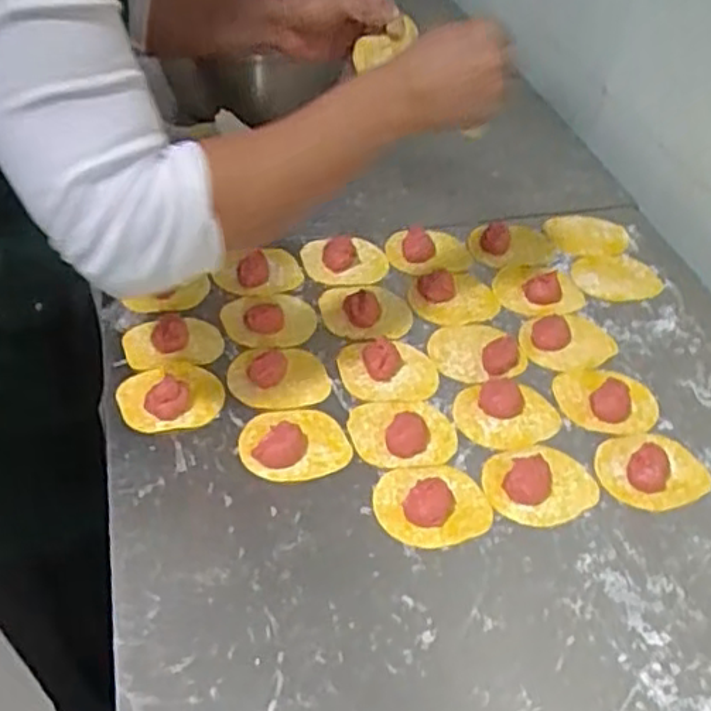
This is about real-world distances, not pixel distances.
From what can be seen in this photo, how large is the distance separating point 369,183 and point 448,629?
1.794 feet

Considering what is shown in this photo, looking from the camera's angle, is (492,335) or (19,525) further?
(19,525)

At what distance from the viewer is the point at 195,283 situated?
0.77 meters

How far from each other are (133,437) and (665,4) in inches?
28.82

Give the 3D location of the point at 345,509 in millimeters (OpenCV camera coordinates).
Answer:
(-8, 118, 612)

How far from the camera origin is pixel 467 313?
0.77 metres

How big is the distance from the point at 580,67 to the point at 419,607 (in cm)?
75.6

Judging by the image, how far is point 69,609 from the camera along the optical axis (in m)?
0.99

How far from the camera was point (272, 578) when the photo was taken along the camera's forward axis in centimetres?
56.8

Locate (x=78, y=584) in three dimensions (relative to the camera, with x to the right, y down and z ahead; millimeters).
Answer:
(-333, 275, 952)

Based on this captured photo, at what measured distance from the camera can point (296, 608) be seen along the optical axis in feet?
1.80

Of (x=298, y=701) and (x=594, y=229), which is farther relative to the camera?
(x=594, y=229)

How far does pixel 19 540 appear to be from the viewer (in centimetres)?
88.2

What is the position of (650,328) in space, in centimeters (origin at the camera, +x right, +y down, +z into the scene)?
(28.2, -2.6, 77.3)

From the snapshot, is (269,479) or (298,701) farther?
(269,479)

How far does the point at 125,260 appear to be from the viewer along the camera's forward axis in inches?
19.70

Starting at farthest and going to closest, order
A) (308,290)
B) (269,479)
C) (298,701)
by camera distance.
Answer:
1. (308,290)
2. (269,479)
3. (298,701)

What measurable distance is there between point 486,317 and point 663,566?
0.929ft

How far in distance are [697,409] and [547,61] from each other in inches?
22.18

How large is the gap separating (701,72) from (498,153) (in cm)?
23.7

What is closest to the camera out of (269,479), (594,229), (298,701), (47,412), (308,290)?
(298,701)

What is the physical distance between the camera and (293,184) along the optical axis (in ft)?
1.88

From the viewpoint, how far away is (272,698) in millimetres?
504
